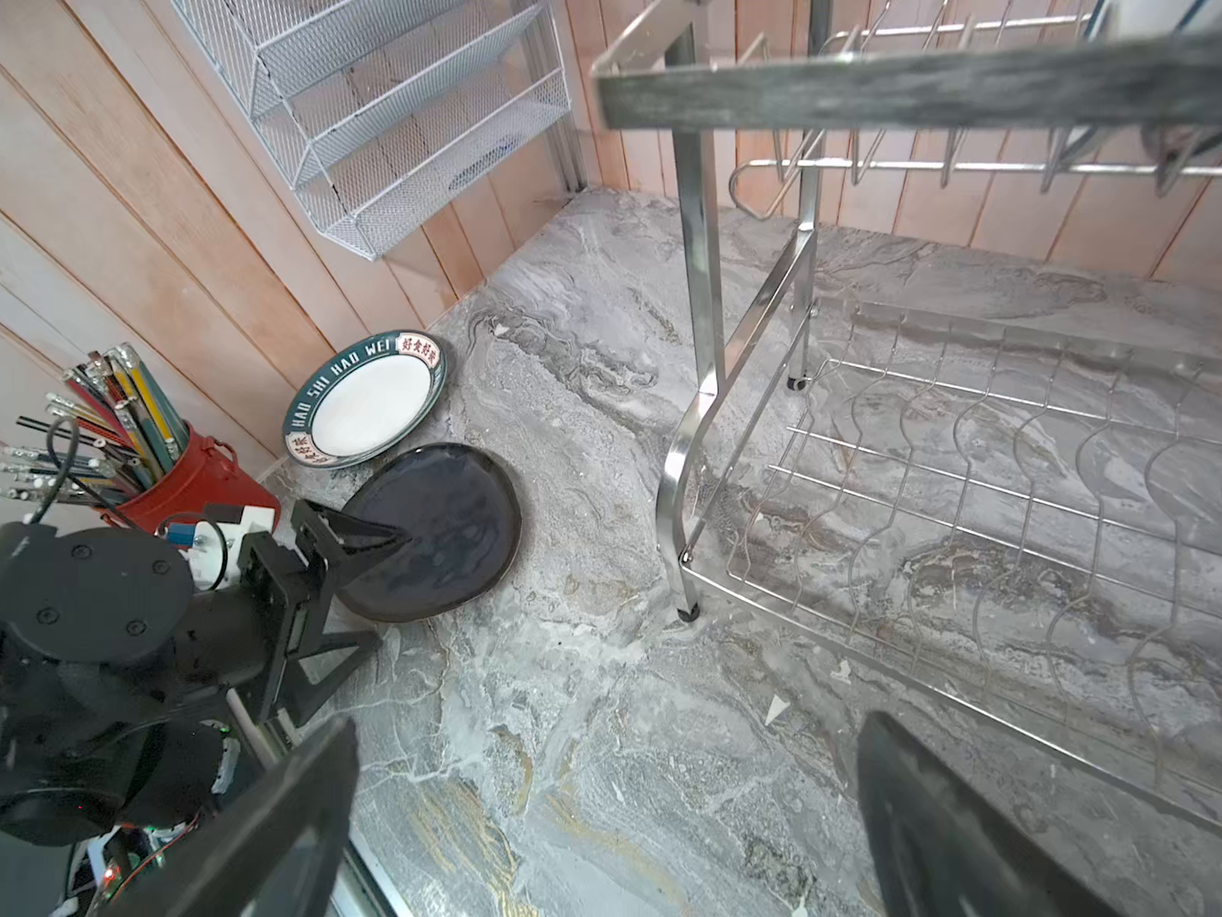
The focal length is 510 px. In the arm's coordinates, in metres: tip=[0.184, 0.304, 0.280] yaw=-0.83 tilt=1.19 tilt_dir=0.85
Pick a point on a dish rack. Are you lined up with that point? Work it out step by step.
Dish rack: pixel (1030, 517)
Spot straight below the gripper: (717, 858)
Gap right in the picture ≈ 0.243 m
Gap up in the picture ≈ 0.174 m
Picture right, in the arm's axes = (cos(yaw), sin(yaw)) = (cos(-0.83), sin(-0.83)) = (0.675, -0.738)
Picture up, in the arm's axes = (-sin(yaw), cos(yaw)) = (0.738, 0.675)
Move = gap right × picture right + gap up × picture up = 0.243 × (0.675, -0.738) + 0.174 × (0.738, 0.675) = (0.292, -0.062) m
New position = tip + move = (0.184, 0.304) + (0.292, -0.062) = (0.476, 0.242) m
Length of the move = √(0.292² + (-0.062)²) = 0.299 m
Lined up (within 0.02 m)? 0.299 ≥ 0.02, so no
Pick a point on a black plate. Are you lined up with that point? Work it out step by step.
Black plate: pixel (444, 494)
Spot straight below the gripper: (717, 858)
Gap right in the picture ≈ -0.216 m
Gap up in the picture ≈ 0.262 m
Picture right, in the arm's axes = (cos(yaw), sin(yaw)) = (cos(-0.83), sin(-0.83)) = (0.675, -0.738)
Picture up, in the arm's axes = (-sin(yaw), cos(yaw)) = (0.738, 0.675)
Move = gap right × picture right + gap up × picture up = -0.216 × (0.675, -0.738) + 0.262 × (0.738, 0.675) = (0.048, 0.336) m
New position = tip + move = (0.184, 0.304) + (0.048, 0.336) = (0.232, 0.640) m
Length of the move = √(0.048² + 0.336²) = 0.339 m
Lined up (within 0.02 m)? 0.339 ≥ 0.02, so no
